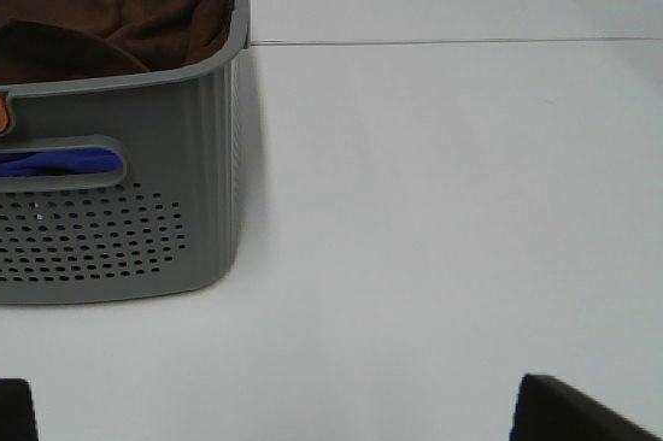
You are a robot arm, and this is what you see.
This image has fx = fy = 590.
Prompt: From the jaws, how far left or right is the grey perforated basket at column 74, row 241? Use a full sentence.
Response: Measured left/right from the fingertips, the grey perforated basket at column 74, row 241 sits 0.126 metres to the left.

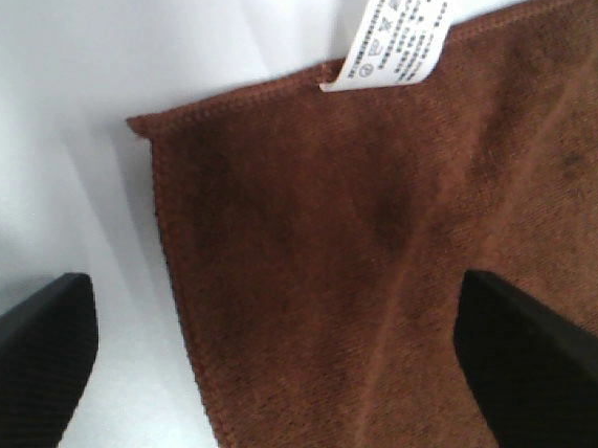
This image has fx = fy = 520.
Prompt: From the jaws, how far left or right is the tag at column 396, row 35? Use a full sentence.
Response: Measured left/right from the fingertips, the tag at column 396, row 35 sits 0.031 metres to the right.

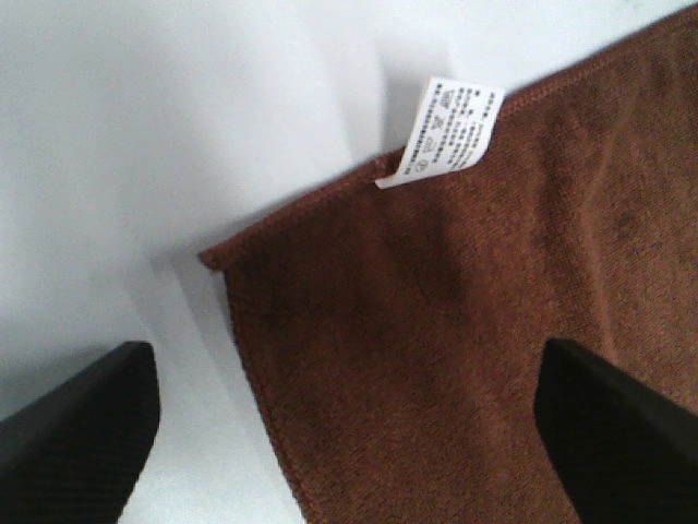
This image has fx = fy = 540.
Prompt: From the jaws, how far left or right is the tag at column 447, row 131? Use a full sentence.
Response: Measured left/right from the fingertips, the tag at column 447, row 131 sits 0.028 metres to the right.

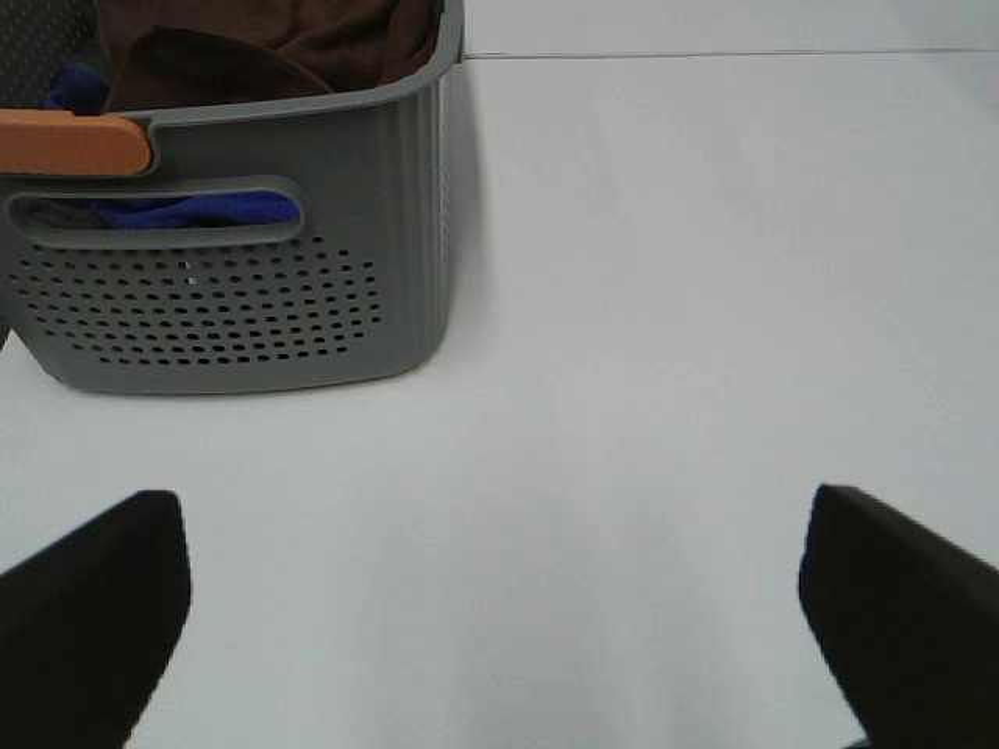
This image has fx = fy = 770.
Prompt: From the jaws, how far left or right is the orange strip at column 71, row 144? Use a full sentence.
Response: Measured left/right from the fingertips, the orange strip at column 71, row 144 sits 0.157 metres to the left.

